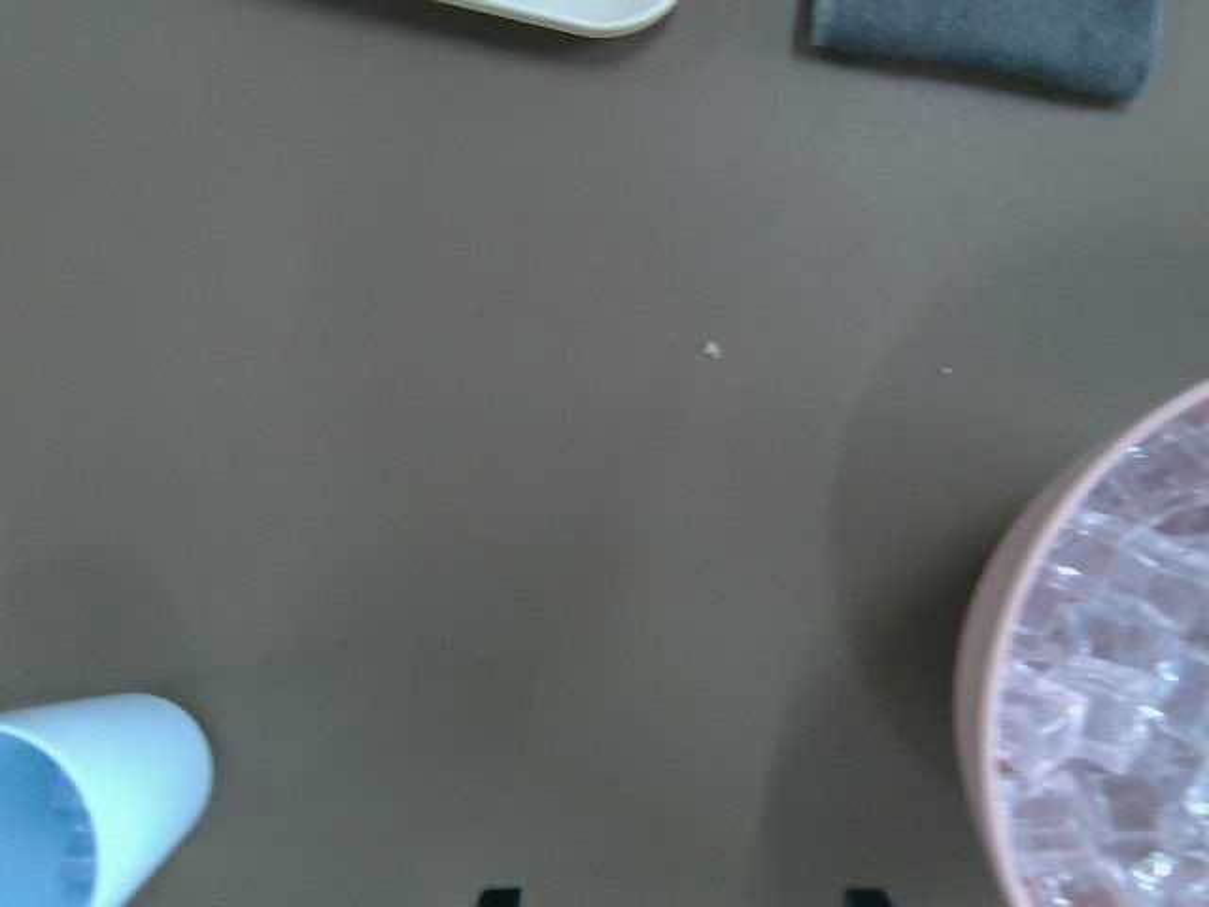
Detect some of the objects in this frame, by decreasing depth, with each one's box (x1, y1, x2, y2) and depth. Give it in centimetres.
1. clear ice cube: [1077, 476, 1130, 522]; 26.0 cm
2. clear ice cube: [1107, 433, 1205, 518]; 25.7 cm
3. clear ice cube: [1011, 584, 1079, 669]; 25.7 cm
4. clear ice cube: [1084, 775, 1164, 847]; 25.1 cm
5. clear ice cube: [1039, 529, 1116, 597]; 24.9 cm
6. clear ice cube: [1009, 773, 1094, 875]; 24.9 cm
7. clear ice cube: [1062, 597, 1173, 673]; 24.8 cm
8. clear ice cube: [1128, 722, 1205, 803]; 24.7 cm
9. clear ice cube: [1052, 658, 1158, 773]; 24.6 cm
10. clear ice cube: [997, 671, 1086, 777]; 24.4 cm
11. clear ice cube: [1107, 531, 1209, 631]; 24.2 cm
12. light blue cup: [0, 693, 213, 907]; 23.6 cm
13. pink bowl: [954, 382, 1209, 907]; 22.2 cm

